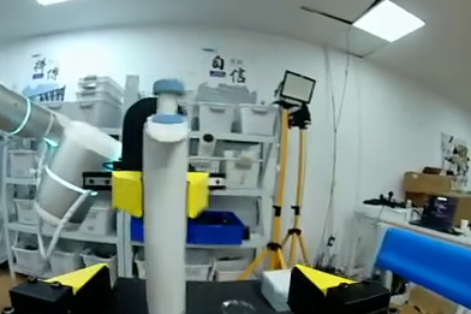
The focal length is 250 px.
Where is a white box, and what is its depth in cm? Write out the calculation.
Pixel: (257, 119)
Endpoints: (240, 120), (274, 120)
Apparent span = 274 - 240 = 34 px
True span ≈ 26.8 cm
Distance = focal length × true span / apparent span = 250 × 26.8 / 34 = 197.1 cm
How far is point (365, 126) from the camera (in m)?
2.516
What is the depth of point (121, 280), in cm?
71.0
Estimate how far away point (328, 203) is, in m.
2.498
